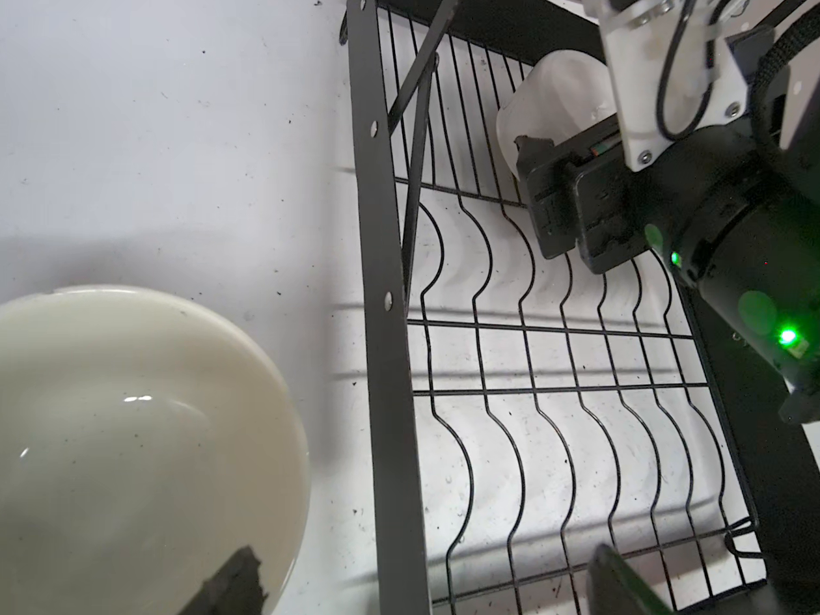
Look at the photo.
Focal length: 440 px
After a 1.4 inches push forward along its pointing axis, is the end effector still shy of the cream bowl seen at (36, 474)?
Yes
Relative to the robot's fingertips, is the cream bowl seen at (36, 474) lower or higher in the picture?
Higher
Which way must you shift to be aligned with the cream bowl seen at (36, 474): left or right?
Left
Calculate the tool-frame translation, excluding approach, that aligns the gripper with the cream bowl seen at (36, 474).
Left: 5.3 inches and down: 1.1 inches
